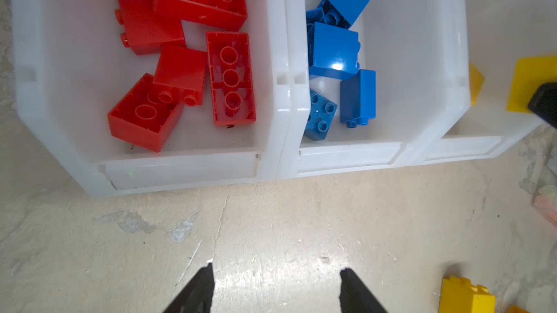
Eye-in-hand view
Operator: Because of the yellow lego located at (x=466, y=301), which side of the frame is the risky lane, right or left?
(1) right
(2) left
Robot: 1
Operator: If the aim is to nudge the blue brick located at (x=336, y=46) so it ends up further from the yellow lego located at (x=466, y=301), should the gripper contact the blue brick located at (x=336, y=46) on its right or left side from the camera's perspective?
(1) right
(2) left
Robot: 1
